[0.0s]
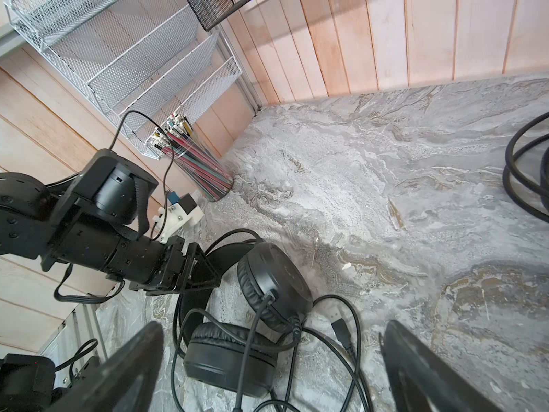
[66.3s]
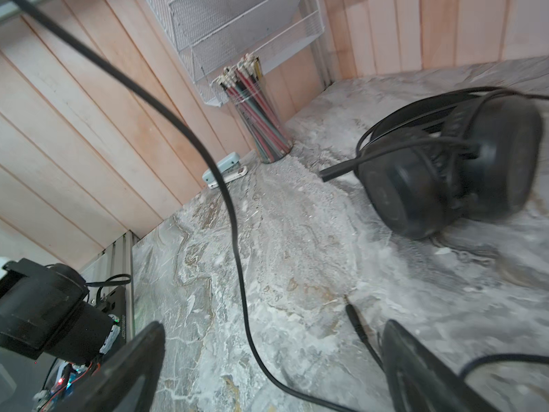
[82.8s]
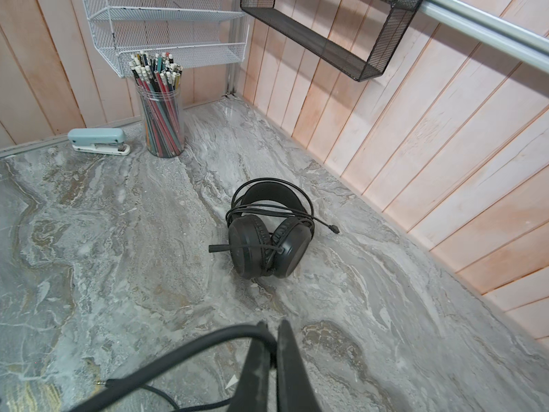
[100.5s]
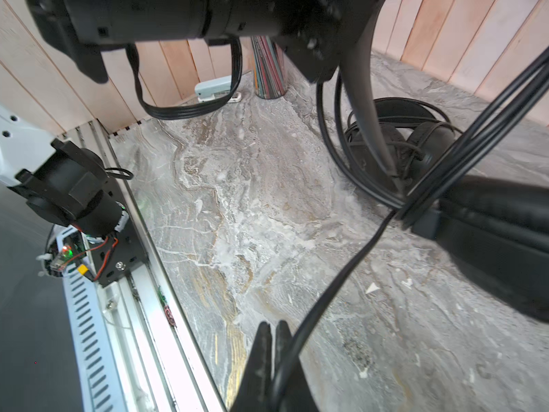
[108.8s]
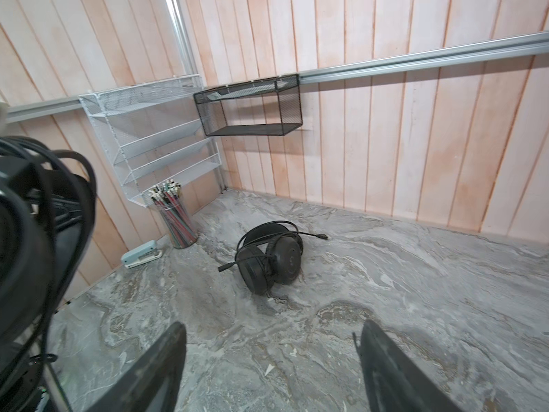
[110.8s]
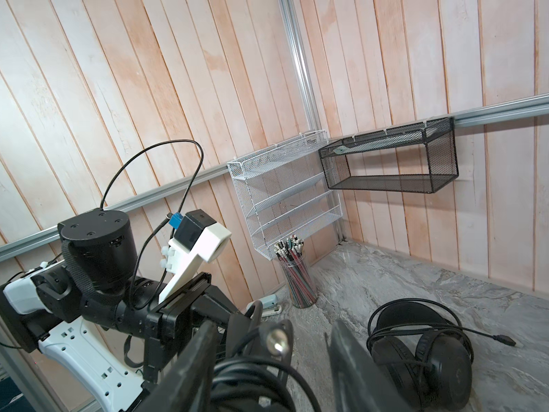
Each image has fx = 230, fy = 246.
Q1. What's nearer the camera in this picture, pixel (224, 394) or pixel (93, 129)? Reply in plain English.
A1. Should be pixel (224, 394).

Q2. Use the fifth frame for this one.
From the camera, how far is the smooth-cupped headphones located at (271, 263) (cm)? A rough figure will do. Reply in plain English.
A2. Around 49 centimeters.

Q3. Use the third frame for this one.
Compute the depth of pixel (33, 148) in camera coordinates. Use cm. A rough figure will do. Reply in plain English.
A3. Close to 47 centimeters.

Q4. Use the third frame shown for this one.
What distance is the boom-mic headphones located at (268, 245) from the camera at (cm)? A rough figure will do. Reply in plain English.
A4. It's roughly 35 centimeters from the lens.

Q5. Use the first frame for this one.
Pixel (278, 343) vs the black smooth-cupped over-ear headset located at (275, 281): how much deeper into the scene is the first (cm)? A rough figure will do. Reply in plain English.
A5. About 5 centimeters.

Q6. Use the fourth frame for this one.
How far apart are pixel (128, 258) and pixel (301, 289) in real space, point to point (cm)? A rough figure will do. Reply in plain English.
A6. My estimate is 26 centimeters.

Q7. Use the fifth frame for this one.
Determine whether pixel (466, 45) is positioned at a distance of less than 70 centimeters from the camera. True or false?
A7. True

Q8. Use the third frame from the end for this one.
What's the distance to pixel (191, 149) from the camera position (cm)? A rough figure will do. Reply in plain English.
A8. Depth: 48 centimeters.

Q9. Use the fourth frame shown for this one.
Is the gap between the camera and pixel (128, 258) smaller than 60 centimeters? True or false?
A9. True

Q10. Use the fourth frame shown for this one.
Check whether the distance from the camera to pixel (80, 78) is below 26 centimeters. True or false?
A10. False

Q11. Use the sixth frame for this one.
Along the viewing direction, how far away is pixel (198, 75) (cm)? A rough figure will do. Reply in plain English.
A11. Looks like 70 centimeters.

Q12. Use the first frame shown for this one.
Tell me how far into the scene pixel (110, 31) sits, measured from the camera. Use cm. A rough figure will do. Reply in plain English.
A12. It's roughly 51 centimeters from the lens.

